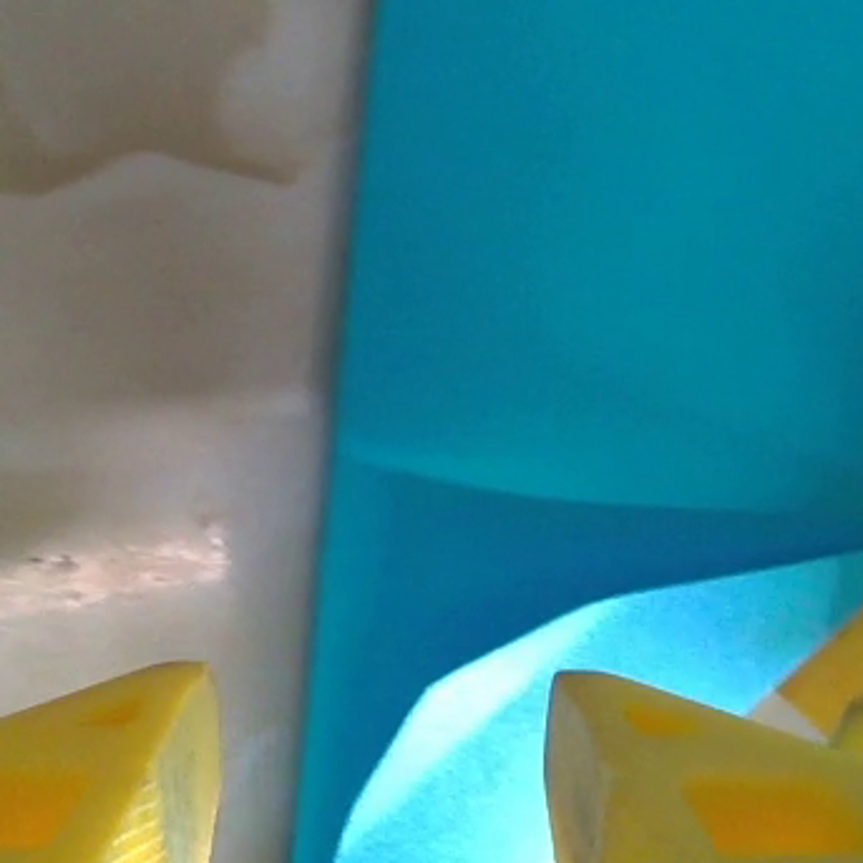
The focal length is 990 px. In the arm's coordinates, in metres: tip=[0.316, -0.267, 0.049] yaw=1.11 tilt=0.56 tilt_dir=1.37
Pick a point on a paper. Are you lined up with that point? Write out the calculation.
Paper: at (695, 122)
Spot straight below the gripper: (241, 560)
Offset right in the image ≈ 0.064 m
Offset up in the image ≈ 0.051 m
Image right, in the arm's axes = (cos(yaw), sin(yaw)) = (cos(1.11), sin(1.11)) = (0.445, 0.896)
Image up, in the arm's axes = (-sin(yaw), cos(yaw)) = (-0.896, 0.445)
Move = offset right × image right + offset up × image up = 0.064 × (0.445, 0.896) + 0.051 × (-0.896, 0.445) = (-0.017, 0.080) m
New position = tip + move = (0.316, -0.267) + (-0.017, 0.080) = (0.299, -0.187) m
Distance to move = √((-0.017)² + 0.080²) = 0.082 m
Lined up (within 0.02 m)? 0.082 ≥ 0.02, so no
